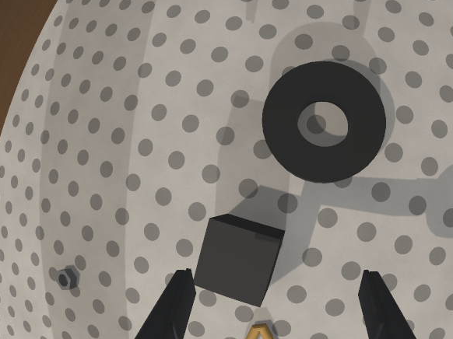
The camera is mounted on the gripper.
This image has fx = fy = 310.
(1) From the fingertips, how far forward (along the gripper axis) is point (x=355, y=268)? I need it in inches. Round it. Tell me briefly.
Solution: Still 2 inches.
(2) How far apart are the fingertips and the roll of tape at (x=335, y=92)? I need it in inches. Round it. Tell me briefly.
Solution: Approximately 4 inches.
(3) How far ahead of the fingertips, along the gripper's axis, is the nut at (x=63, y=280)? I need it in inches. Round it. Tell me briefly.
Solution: Estimated 2 inches.
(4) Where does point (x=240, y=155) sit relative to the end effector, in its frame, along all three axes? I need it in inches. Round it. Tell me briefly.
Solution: Travel 1 inch left, 1 inch up and 4 inches forward.
